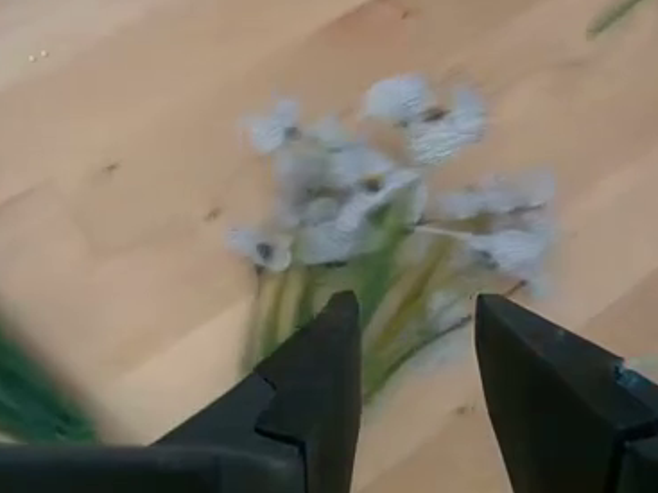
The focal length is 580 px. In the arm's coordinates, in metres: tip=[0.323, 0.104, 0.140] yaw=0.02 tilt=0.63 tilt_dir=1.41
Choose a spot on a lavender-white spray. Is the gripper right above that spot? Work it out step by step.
Lavender-white spray: at (384, 203)
Going straight down, the gripper lands at: (341, 361)
Offset right in the picture ≈ 0.019 m
Offset up in the picture ≈ 0.074 m
Picture right, in the arm's axes = (cos(yaw), sin(yaw)) = (cos(0.02), sin(0.02)) = (1.000, 0.020)
Picture up, in the arm's axes = (-sin(yaw), cos(yaw)) = (-0.020, 1.000)
Move = offset right × picture right + offset up × picture up = 0.019 × (1.000, 0.020) + 0.074 × (-0.020, 1.000) = (0.018, 0.074) m
New position = tip + move = (0.323, 0.104) + (0.018, 0.074) = (0.341, 0.178) m
Distance to move = √(0.018² + 0.074²) = 0.076 m
Lined up (within 0.02 m)? 0.076 ≥ 0.02, so no
